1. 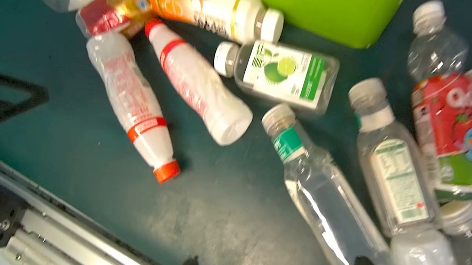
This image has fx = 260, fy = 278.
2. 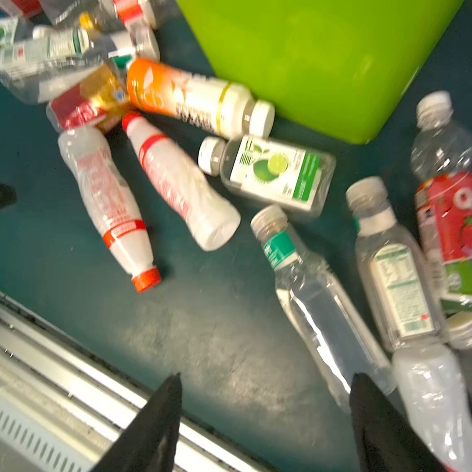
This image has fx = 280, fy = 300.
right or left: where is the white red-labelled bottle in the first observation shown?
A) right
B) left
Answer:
B
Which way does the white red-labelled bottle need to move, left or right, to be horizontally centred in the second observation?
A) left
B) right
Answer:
B
